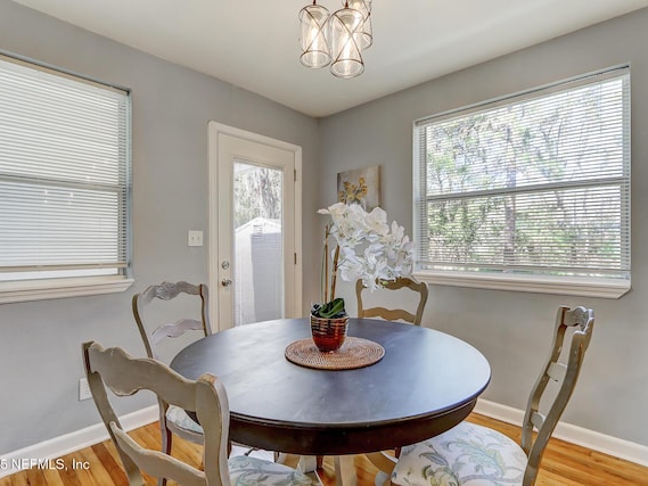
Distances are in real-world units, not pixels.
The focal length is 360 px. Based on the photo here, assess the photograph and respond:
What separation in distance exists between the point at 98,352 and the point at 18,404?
1.67 metres

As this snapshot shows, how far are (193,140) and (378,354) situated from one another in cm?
207

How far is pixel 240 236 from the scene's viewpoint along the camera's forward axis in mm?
2919

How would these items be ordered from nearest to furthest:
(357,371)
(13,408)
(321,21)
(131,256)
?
(357,371) → (321,21) → (13,408) → (131,256)

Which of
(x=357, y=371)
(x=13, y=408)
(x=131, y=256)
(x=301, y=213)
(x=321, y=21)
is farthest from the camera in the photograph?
(x=301, y=213)

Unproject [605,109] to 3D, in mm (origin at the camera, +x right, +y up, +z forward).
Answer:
(1619, 766, 2020)

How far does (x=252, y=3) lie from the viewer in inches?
73.6

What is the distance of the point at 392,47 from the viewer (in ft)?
7.45

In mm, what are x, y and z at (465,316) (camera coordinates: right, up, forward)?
(1007, -527, 2517)

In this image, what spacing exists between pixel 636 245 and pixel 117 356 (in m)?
2.42

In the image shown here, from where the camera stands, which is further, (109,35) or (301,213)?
(301,213)

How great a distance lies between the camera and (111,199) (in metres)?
2.27

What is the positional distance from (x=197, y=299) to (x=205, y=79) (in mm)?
1636

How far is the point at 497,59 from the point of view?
2397 mm

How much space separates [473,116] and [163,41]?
2.12 m

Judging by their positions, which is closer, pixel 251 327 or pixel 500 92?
pixel 251 327

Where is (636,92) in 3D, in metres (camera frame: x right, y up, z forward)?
(1.69, 0.81, 1.90)

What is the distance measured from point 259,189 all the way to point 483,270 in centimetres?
188

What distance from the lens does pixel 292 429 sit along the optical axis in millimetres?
844

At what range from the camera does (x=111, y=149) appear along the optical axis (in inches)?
89.3

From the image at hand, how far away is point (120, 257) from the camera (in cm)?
230

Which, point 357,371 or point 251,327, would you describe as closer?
point 357,371

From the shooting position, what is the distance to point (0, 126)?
6.15ft
